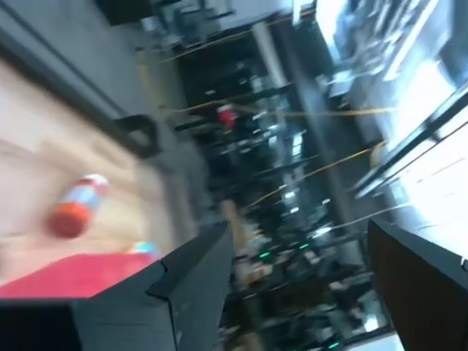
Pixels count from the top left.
Robot, how far forward along the gripper's axis is the small bottle at (71, 214) from your fingertips, in cm? about 19.4 cm
Left or right of the claw is the small bottle at (71, 214)? left
